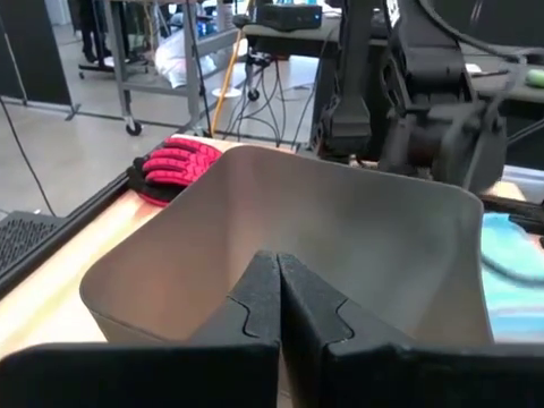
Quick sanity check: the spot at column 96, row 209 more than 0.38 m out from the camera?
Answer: Yes
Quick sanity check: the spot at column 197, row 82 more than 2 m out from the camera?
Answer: Yes
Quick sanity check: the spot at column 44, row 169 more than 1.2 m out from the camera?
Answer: Yes
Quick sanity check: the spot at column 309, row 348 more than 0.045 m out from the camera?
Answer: Yes
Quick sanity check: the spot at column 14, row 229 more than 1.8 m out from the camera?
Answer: No
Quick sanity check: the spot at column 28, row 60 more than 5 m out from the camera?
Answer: No
